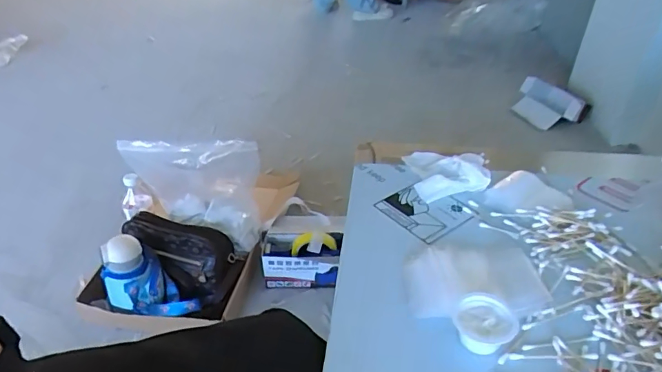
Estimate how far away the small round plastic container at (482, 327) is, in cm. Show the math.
Edge pixels: (452, 322), (519, 322)
True size ~ 5.9 cm
Size in the image = 519 - 452 = 67 px
Focal length ~ 460 px
Depth = focal length * true size / size in the image = 460 * 5.9 / 67 = 40.5 cm
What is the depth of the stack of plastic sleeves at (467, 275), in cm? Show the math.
Edge pixels: (405, 281), (542, 282)
True size ~ 13.7 cm
Size in the image = sqrt((542 - 405)**2 + (282 - 281)**2) = 137 px
Depth = focal length * true size / size in the image = 460 * 13.7 / 137 = 46.0 cm
